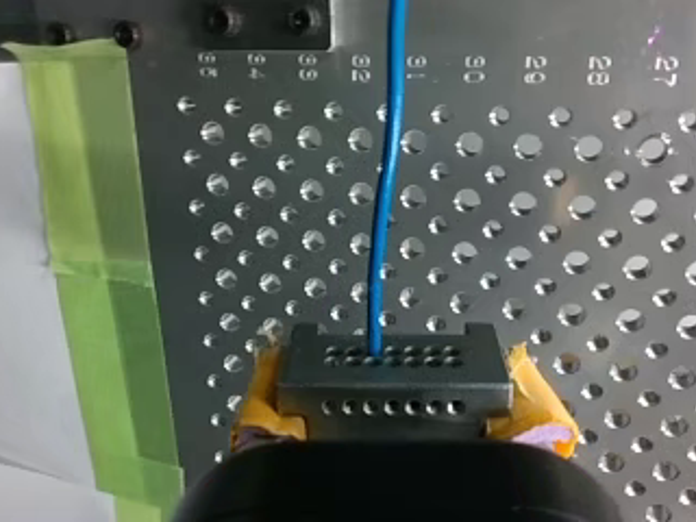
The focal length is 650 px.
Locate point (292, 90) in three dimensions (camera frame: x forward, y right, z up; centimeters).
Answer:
(24.3, -2.0, 6.2)

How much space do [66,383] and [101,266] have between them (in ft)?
0.23

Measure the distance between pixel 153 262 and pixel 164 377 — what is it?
5.6cm

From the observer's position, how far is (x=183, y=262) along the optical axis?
0.28 m

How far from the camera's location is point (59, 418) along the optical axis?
33.4cm

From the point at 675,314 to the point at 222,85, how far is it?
0.604 feet

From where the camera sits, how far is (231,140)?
10.11 inches

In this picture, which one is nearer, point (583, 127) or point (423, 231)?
point (583, 127)

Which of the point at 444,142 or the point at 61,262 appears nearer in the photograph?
the point at 444,142

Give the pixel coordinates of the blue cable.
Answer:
(390, 196)

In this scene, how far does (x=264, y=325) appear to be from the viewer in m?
0.28

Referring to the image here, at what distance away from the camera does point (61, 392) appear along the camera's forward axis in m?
0.33

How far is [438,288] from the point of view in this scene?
24.9 centimetres

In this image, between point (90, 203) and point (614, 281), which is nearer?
point (614, 281)

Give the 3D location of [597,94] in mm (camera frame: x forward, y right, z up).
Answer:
(212, 81, 54)

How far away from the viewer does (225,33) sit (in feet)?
0.78

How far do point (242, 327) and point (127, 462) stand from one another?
0.349ft

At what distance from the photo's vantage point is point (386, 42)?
0.23 meters
